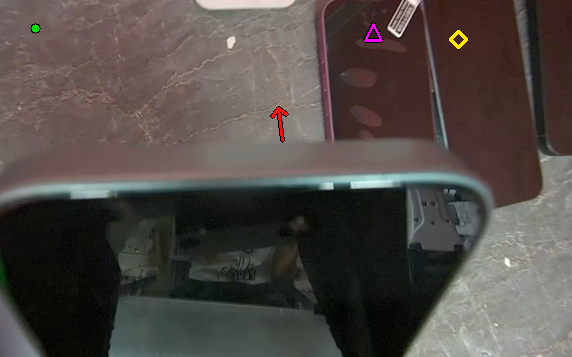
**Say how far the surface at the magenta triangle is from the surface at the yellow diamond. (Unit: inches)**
2.4

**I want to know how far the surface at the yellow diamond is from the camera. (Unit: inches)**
9.4

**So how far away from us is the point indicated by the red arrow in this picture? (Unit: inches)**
8.1

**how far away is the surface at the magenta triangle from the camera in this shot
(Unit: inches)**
8.5

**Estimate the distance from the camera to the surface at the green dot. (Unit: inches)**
6.3

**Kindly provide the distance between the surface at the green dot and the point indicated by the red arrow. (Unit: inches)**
5.7

